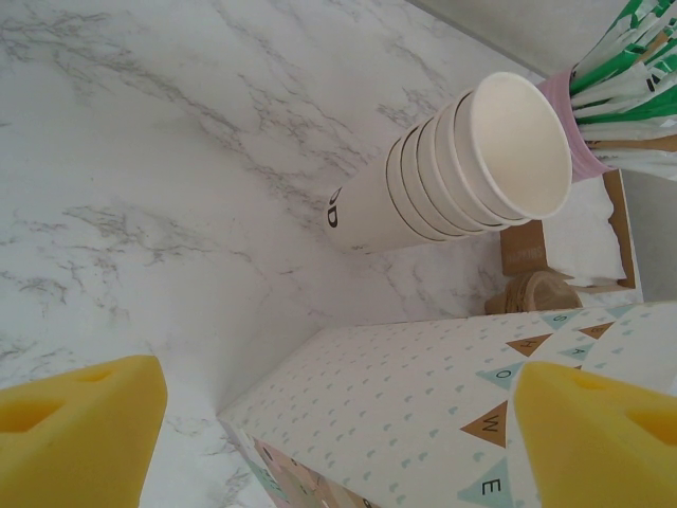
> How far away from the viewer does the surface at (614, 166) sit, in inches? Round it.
Estimated at 14 inches.
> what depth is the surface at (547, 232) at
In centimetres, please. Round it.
About 48 centimetres.
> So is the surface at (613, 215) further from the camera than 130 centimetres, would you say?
Nope
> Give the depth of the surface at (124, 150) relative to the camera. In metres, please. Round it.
The camera is 0.30 metres from the surface at (124, 150).
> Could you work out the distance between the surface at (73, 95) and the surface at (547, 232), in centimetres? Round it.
Approximately 48 centimetres.
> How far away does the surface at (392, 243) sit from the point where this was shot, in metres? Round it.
Maybe 0.32 metres.
